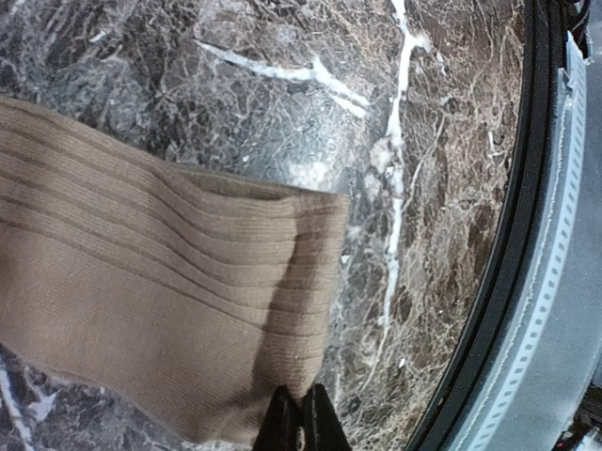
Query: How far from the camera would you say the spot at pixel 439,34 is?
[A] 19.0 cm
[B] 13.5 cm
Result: [B] 13.5 cm
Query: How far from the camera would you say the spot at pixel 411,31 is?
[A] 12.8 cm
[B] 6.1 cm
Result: [A] 12.8 cm
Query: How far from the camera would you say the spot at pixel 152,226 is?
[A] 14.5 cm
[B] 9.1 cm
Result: [B] 9.1 cm
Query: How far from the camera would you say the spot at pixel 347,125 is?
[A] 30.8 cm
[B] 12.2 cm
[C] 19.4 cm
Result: [B] 12.2 cm
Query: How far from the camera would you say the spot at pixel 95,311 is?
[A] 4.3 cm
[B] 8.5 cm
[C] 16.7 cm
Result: [B] 8.5 cm
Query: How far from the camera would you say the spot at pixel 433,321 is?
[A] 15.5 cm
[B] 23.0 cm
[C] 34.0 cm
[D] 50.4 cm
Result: [A] 15.5 cm
